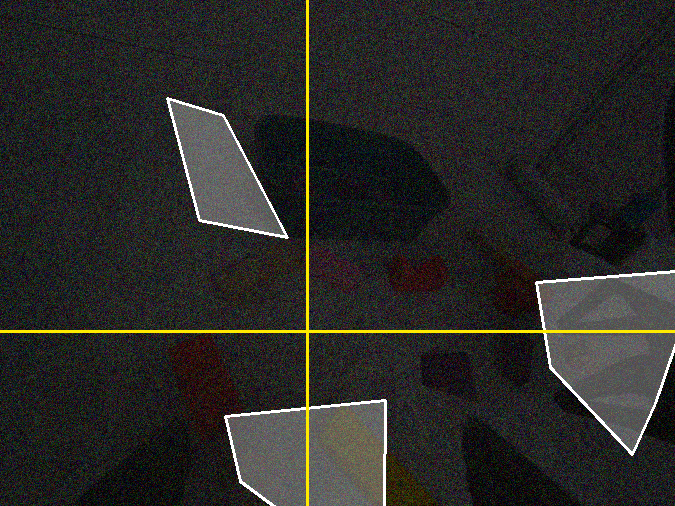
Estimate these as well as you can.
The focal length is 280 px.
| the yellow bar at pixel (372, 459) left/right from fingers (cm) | right by 2.9 |
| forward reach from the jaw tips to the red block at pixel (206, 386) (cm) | 7.4 |
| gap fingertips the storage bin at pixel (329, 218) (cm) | 24.4 |
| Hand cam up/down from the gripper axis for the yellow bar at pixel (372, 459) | down |
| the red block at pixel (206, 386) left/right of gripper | left |
